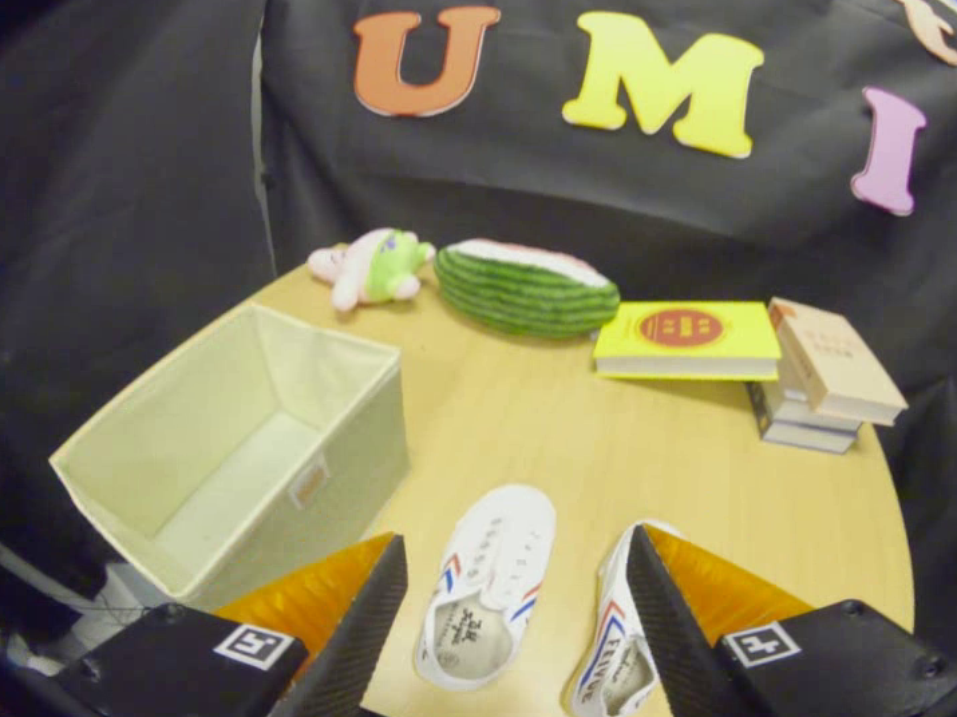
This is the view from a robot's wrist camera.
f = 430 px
Query: How long is it, the green striped plush toy?
Result: around 28.6 cm
